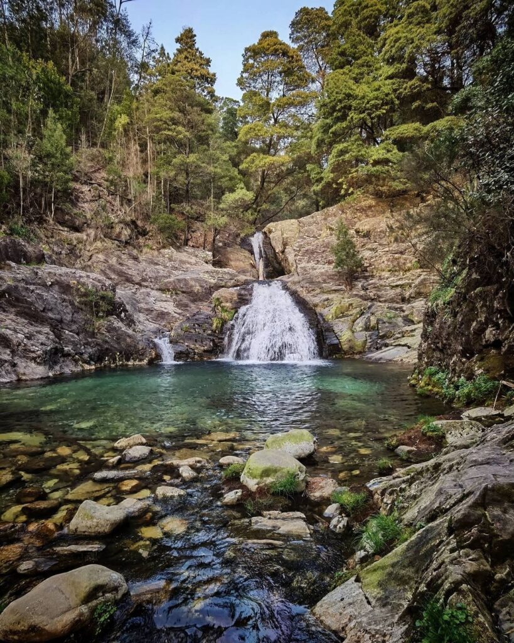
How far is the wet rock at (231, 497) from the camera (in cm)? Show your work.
Edges: (221, 503), (242, 493)
True span ≈ 26.7 cm
Span in the image = √((242 - 221)² + (503 - 493)²) = 23 px
Focal length ≈ 320 px
Depth = focal length × true span / span in the image = 320 × 26.7 / 23 = 371.5 cm
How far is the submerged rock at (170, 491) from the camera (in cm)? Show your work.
Edges: (154, 492), (186, 491)
True span ≈ 36.9 cm
Span in the image = √((186 - 154)² + (492 - 491)²) = 32 px
Depth = focal length × true span / span in the image = 320 × 36.9 / 32 = 369.0 cm
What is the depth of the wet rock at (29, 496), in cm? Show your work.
Edges: (15, 499), (47, 493)
True span ≈ 37.7 cm
Span in the image = √((47 - 15)² + (499 - 493)²) = 33 px
Depth = focal length × true span / span in the image = 320 × 37.7 / 33 = 365.6 cm
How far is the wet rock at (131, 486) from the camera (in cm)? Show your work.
Edges: (118, 488), (142, 483)
True span ≈ 31.3 cm
Span in the image = √((142 - 118)² + (488 - 483)²) = 25 px
Depth = focal length × true span / span in the image = 320 × 31.3 / 25 = 400.6 cm
